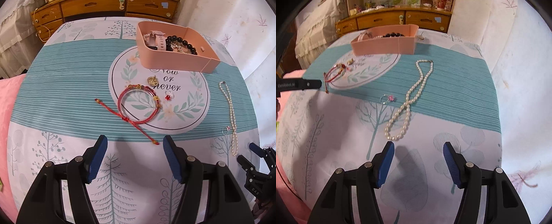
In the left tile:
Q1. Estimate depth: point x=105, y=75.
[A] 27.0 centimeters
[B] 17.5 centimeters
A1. B

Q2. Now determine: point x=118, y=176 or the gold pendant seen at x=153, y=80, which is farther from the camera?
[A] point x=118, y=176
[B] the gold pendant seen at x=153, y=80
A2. B

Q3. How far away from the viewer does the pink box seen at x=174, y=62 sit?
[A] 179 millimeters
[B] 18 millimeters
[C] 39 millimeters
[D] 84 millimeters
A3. A

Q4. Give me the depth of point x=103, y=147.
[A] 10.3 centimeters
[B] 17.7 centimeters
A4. A

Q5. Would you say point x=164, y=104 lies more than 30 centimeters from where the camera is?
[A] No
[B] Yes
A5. A

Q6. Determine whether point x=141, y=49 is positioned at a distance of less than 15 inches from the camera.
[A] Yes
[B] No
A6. A

